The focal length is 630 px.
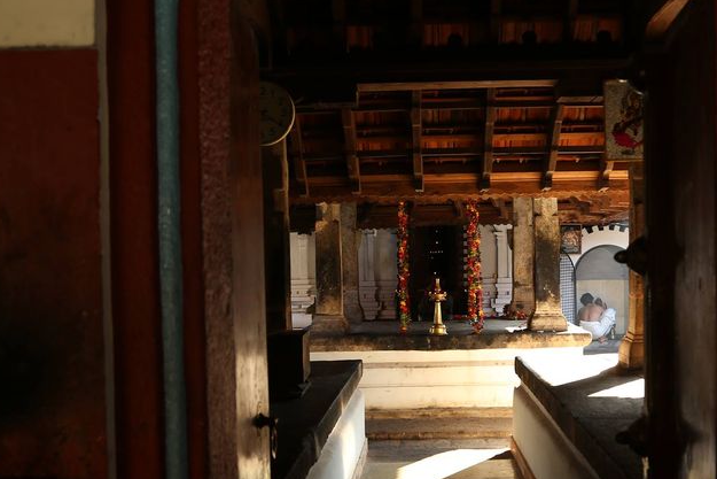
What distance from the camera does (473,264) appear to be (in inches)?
454

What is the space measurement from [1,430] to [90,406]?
0.22 metres

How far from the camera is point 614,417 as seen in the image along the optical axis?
388 cm

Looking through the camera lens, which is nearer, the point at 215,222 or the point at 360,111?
the point at 215,222

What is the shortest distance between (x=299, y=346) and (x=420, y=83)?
3.21 meters

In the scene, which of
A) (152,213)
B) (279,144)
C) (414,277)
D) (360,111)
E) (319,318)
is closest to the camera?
(152,213)

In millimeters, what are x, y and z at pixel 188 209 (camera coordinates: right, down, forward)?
(-408, -69, 1600)

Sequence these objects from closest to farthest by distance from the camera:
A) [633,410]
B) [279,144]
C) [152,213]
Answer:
1. [152,213]
2. [633,410]
3. [279,144]

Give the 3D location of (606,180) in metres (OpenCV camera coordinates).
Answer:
(3.46, -0.82, 8.57)

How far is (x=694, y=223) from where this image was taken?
68.3 inches

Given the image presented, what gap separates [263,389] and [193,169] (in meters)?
0.92

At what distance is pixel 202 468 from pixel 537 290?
921 centimetres

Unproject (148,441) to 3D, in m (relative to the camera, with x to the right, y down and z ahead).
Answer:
(-0.50, 0.49, 1.54)

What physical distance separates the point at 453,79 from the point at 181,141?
17.1ft

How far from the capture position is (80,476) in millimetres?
1536

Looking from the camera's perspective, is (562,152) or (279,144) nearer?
(279,144)

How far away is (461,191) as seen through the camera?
29.4 feet

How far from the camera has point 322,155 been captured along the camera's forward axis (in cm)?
860

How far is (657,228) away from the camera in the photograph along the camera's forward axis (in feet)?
6.56

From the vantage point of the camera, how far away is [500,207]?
44.5 feet

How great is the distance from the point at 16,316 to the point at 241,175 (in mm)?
698

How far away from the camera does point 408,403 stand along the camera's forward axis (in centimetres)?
938

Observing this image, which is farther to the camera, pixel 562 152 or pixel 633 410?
pixel 562 152
